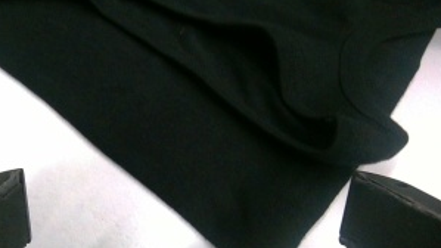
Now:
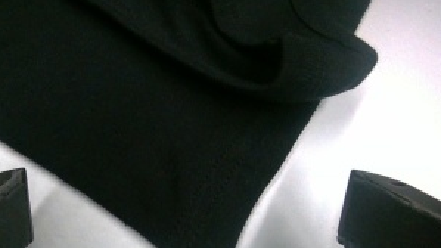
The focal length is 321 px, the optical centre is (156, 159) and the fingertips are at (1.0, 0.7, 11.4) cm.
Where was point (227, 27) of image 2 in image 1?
[290, 99]
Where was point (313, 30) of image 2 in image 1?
[358, 110]
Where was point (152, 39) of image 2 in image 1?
[232, 101]
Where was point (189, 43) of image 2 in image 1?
[259, 108]
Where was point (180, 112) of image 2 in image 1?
[250, 160]
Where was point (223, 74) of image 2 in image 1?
[286, 136]
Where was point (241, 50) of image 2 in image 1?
[300, 120]
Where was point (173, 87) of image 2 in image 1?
[245, 140]
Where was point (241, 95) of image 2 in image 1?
[297, 153]
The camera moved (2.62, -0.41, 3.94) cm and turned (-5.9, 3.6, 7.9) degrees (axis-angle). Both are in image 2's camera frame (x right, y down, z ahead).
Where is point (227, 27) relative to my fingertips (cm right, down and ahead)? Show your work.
Same point in image 1: (290, 99)
Lens distortion: small
Without the rotation = (290, 99) rotated by (5.9, -3.6, -7.9) degrees = (259, 49)
Parallax in x = 259 − 227 = 32 px
Pixels from centre = 259 − 156 = 103 px
Depth = (focal length × move right − pixels from centre × move ahead) ÷ parallax = (321 × 2.62 − 103 × 3.94) ÷ 32 = (841.02 − 405.82) ÷ 32 = 435.2 ÷ 32 = 13.6 cm
Right of the camera = (x − centre x) × depth ÷ focal length = (227 − 156) × 13.6 ÷ 321 = 3.0 cm
Down from the camera = (y − centre y) × depth ÷ focal length = (27 − 159) × 13.6 ÷ 321 = -5.6 cm
Offset = (right, down, depth) − fingertips = (3.0, -5.6, 13.6) − (1.0, 0.7, 11.4) = (2.0, -6.3, 2.2) cm
Is that point where the fingertips would close? no
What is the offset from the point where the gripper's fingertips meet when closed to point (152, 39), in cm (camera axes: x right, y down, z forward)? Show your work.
Same point in image 1: (232, 101)
Lens distortion: small
Without the rotation = (232, 101) rotated by (5.9, -3.6, -7.9) degrees = (202, 58)
Parallax in x = 202 − 152 = 50 px
Pixels from centre = 202 − 156 = 46 px
Depth = (focal length × move right − pixels from centre × move ahead) ÷ parallax = (321 × 2.62 − 46 × 3.94) ÷ 50 = (841.02 − 181.24) ÷ 50 = 659.78 ÷ 50 = 13.2 cm
Right of the camera = (x − centre x) × depth ÷ focal length = (152 − 156) × 13.2 ÷ 321 = -0.2 cm
Down from the camera = (y − centre y) × depth ÷ focal length = (39 − 159) × 13.2 ÷ 321 = -4.9 cm
Offset = (right, down, depth) − fingertips = (-0.2, -4.9, 13.2) − (1.0, 0.7, 11.4) = (-1.2, -5.6, 1.8) cm
Is that point where the fingertips would close? no
